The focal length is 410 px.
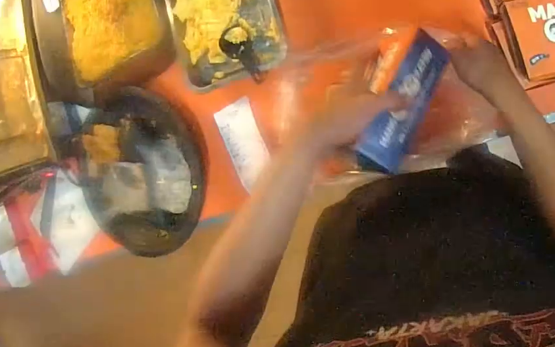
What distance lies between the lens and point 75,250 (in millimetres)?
1022

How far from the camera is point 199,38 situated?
71.7cm

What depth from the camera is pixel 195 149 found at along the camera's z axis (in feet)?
2.424

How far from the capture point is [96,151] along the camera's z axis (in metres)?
0.842

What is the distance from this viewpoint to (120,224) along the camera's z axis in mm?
873

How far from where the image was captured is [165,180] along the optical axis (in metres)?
0.753

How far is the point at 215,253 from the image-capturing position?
0.412 metres

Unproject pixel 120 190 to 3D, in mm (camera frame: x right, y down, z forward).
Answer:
(-340, 32, 827)

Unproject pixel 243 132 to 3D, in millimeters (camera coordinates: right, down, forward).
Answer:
(-64, -76, 758)

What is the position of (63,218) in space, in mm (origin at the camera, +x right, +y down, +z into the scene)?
(-606, 114, 1012)

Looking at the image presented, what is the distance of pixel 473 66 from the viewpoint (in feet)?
1.443

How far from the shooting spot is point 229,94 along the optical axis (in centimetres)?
73.6
